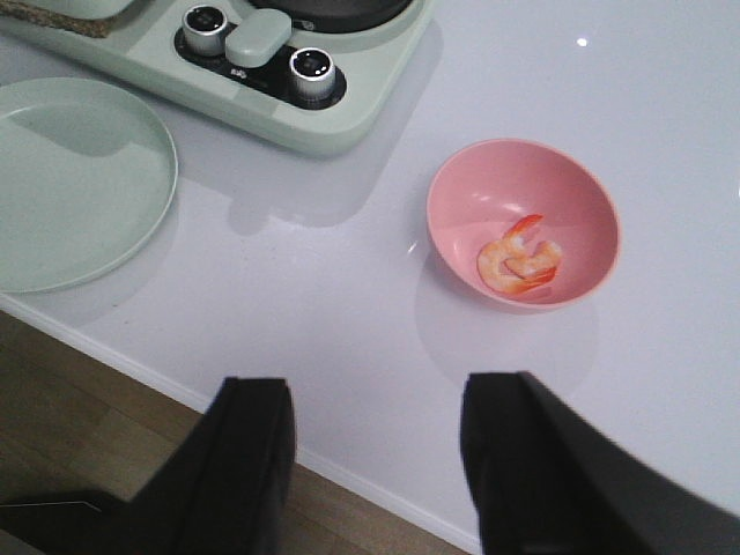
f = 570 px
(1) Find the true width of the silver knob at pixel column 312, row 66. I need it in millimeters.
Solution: 30 mm
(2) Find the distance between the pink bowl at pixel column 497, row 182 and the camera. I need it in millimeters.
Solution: 433 mm
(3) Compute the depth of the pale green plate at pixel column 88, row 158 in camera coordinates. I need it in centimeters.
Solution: 43.6 cm
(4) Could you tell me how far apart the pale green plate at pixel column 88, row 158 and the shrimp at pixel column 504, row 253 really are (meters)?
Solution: 0.321 m
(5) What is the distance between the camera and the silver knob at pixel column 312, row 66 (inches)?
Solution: 15.8 in
